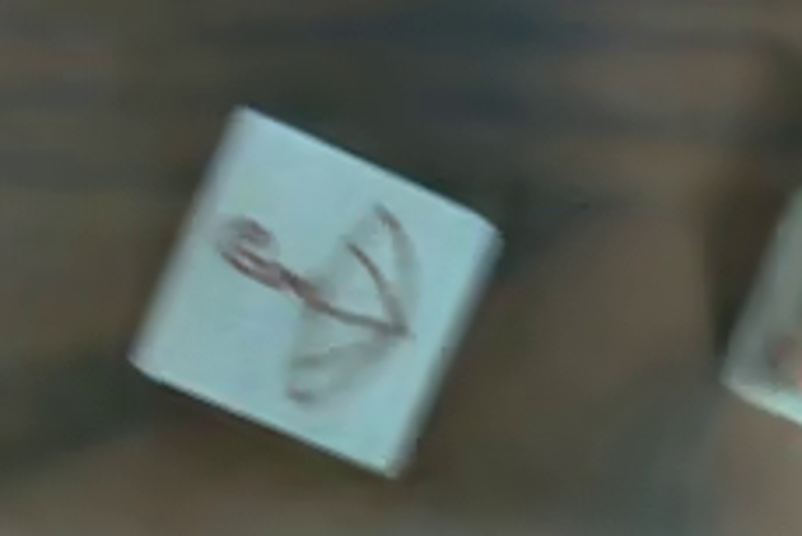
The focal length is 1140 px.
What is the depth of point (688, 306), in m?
0.160
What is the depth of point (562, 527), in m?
0.159
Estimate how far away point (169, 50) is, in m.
0.145
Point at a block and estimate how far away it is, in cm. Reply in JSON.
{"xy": [330, 260], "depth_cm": 12.1}
